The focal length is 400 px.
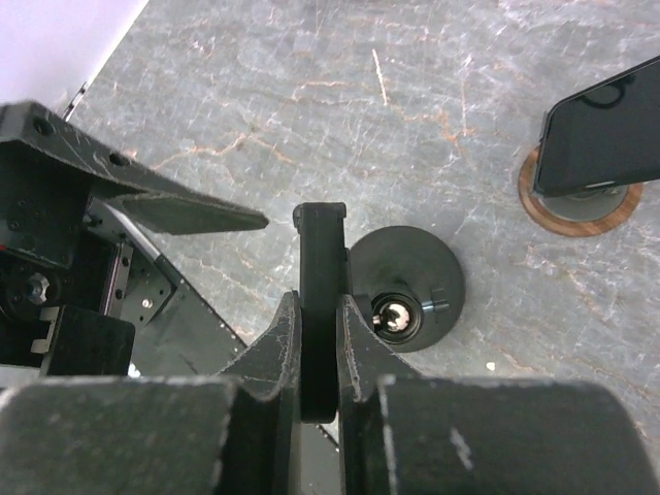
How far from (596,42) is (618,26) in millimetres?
21

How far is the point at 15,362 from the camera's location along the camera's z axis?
0.583ft

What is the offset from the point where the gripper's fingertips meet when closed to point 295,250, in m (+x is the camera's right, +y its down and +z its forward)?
(-0.033, -0.019, 0.278)

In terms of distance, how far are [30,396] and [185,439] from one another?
0.048 ft

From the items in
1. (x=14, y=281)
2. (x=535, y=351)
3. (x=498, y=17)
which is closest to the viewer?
(x=14, y=281)

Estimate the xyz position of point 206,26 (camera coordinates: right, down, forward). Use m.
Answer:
(-0.158, -0.290, 0.521)

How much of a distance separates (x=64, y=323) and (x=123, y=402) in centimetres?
18.9

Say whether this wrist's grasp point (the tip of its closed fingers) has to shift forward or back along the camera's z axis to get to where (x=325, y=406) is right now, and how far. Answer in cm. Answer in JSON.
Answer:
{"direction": "back", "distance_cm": 3.2}

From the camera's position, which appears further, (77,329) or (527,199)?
(527,199)

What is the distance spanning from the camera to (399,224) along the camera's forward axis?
395mm

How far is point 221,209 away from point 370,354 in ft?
0.49

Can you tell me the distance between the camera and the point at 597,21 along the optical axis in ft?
1.20

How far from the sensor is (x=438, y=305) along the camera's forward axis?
0.35 metres

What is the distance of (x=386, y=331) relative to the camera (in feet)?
1.19

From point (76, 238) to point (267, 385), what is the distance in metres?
0.17

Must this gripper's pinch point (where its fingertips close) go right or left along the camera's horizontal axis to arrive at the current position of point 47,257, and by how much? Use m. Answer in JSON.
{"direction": "left", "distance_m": 0.126}

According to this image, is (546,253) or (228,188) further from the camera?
(228,188)

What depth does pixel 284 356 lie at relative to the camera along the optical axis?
0.09 m

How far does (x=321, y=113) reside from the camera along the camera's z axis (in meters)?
0.44

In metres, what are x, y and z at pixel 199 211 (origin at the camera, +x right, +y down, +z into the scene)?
(-0.069, -0.020, 0.217)

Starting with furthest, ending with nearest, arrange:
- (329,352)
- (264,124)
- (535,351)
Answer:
(264,124), (535,351), (329,352)

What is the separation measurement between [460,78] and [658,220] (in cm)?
21.3

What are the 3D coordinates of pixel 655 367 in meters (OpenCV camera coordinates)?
(0.254, 0.093, 0.310)

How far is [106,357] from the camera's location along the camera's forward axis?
20.8 cm

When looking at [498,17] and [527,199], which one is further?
[498,17]

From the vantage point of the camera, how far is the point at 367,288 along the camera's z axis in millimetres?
366

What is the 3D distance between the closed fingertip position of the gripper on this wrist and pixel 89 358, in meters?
0.13
